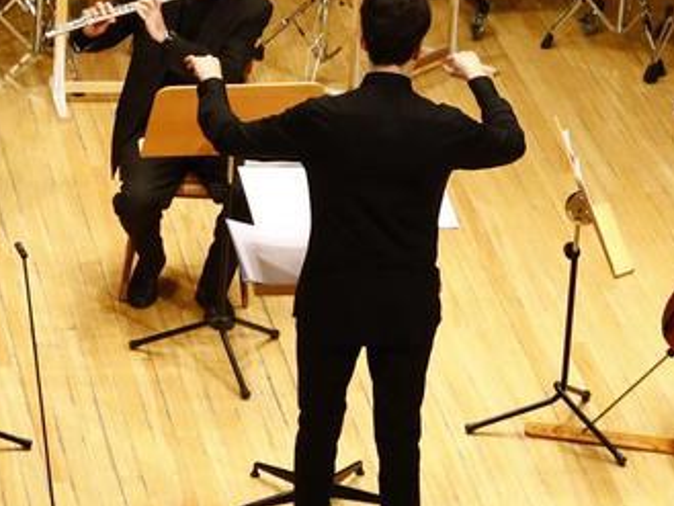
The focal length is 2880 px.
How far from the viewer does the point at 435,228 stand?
595cm

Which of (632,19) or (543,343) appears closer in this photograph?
(543,343)

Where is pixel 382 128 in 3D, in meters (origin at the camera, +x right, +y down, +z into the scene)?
(0.09, -0.25, 5.75)

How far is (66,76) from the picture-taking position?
9.10 metres

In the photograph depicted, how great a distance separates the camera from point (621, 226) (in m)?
8.29

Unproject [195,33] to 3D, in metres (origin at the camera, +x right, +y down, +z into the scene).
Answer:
(-0.37, -0.58, 7.62)

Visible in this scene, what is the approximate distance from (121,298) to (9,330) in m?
0.36

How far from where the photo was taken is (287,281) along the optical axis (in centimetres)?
659

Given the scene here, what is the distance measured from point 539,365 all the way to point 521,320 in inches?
10.4

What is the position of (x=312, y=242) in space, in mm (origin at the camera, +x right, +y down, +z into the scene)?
(-51, -21, 5915)

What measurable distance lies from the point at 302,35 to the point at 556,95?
90cm

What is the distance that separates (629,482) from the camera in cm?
690

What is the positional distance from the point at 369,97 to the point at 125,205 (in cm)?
180

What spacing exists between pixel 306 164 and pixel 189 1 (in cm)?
188

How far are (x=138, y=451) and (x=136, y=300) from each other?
2.64 ft

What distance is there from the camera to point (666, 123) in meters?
9.00

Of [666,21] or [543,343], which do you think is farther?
[666,21]

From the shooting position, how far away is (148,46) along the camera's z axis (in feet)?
25.0

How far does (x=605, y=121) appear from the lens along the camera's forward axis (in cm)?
898

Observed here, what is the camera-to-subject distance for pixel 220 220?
7188 mm
